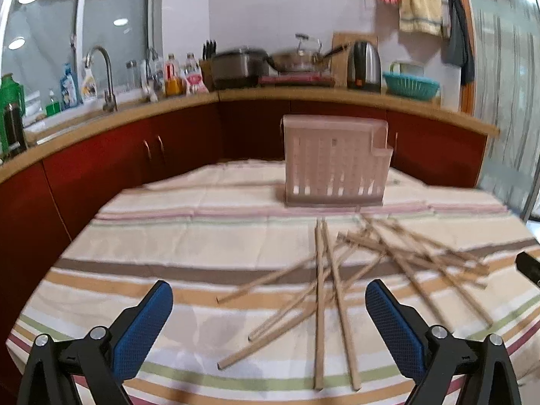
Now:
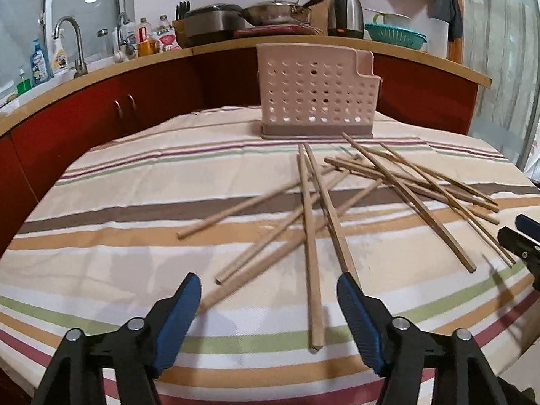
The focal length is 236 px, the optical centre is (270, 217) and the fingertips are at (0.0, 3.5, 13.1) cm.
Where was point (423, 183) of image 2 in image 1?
[420, 254]
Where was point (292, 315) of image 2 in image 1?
[302, 366]
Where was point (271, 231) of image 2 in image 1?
[291, 302]
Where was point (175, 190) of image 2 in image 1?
[210, 254]
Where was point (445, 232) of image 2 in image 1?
[431, 301]
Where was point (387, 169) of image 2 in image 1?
[389, 244]
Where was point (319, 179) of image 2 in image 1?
[332, 256]
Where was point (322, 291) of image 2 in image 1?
[326, 349]
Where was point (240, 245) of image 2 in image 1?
[267, 311]
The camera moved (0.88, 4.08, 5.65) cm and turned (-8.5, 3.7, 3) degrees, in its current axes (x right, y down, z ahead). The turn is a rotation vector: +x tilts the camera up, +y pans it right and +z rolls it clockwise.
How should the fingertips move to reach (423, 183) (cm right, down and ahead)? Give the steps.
In image 1: (420, 254)
Lens distortion: too large to triangulate
Depth by eye ≈ 23.8 cm
Right of the camera ≈ 18.5 cm
Down from the camera ≈ -4.2 cm
From the fingertips = (right, down, depth) - fingertips = (18.5, -4.2, 23.8) - (0.0, 3.5, 13.1) = (18.5, -7.7, 10.7) cm
Between the fingers? no
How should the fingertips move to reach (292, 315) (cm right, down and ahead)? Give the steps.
In image 1: (302, 366)
Lens distortion: too large to triangulate
Depth by eye ≈ 13.9 cm
Right of the camera ≈ 1.4 cm
Down from the camera ≈ 6.1 cm
From the fingertips = (right, down, depth) - fingertips = (1.4, 6.1, 13.9) - (0.0, 3.5, 13.1) = (1.4, 2.6, 0.8) cm
Between the fingers? no
